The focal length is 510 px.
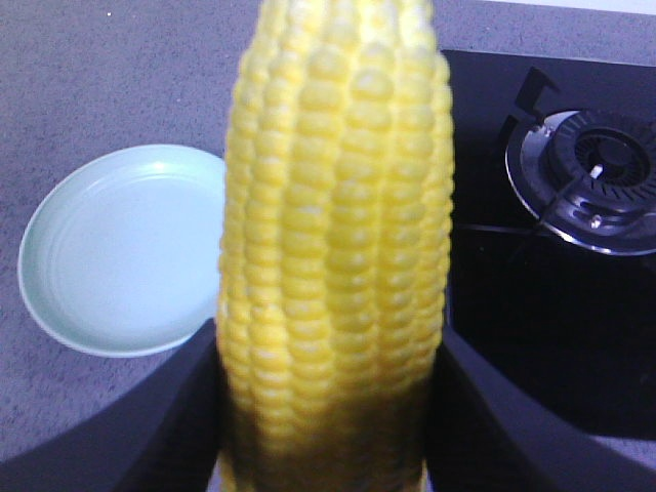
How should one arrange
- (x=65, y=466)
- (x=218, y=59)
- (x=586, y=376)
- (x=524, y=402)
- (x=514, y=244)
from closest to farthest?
(x=65, y=466) < (x=524, y=402) < (x=586, y=376) < (x=514, y=244) < (x=218, y=59)

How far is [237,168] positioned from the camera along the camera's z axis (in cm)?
9.2

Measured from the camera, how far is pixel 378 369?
0.309 ft

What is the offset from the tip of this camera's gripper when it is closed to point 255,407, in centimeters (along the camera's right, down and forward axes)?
(-1.3, 0.4, -2.4)

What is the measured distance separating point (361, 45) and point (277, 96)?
16 millimetres

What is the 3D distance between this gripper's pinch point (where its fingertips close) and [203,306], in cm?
30.3

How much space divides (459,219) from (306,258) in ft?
1.29

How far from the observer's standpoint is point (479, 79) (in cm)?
55.9

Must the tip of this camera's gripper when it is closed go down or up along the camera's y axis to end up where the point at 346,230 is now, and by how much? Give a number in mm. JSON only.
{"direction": "up", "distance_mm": 30}

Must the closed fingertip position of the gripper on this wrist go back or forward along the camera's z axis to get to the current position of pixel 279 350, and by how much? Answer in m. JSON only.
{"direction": "back", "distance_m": 0.028}

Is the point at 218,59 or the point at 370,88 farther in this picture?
the point at 218,59

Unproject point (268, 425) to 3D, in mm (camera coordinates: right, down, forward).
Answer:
(-11, 37, 96)

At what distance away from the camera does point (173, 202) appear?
18.25 inches

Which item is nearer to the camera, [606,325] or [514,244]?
[606,325]

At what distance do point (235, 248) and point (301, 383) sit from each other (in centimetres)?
2.8

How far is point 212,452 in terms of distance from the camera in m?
0.10

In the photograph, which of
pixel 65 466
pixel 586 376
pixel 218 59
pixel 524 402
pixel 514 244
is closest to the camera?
pixel 65 466

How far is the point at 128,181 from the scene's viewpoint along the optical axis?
0.47m

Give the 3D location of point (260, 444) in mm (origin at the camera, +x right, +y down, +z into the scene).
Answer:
(-12, 41, 97)

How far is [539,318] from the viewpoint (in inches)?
16.31

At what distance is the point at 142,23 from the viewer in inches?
24.08

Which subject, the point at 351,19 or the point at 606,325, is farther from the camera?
the point at 606,325

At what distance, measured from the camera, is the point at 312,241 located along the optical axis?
0.09 meters

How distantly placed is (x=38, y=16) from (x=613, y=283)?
688mm

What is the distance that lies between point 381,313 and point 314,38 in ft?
0.16

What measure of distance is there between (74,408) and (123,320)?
0.07 meters

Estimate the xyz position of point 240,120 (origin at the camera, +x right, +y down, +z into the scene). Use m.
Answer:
(-0.015, -0.019, 0.091)
